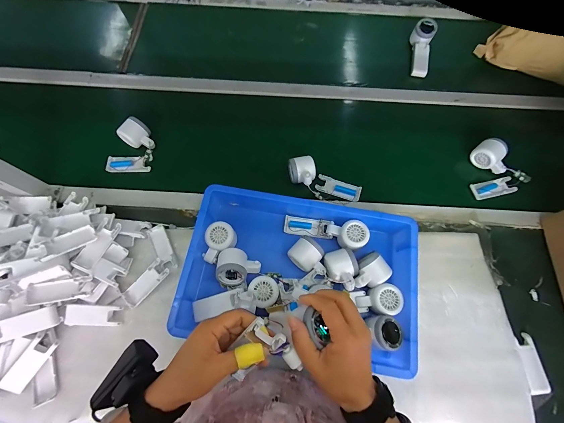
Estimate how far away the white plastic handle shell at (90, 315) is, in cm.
51.7
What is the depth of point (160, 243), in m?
0.567
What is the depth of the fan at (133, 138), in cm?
65.0
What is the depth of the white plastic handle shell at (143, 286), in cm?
54.2
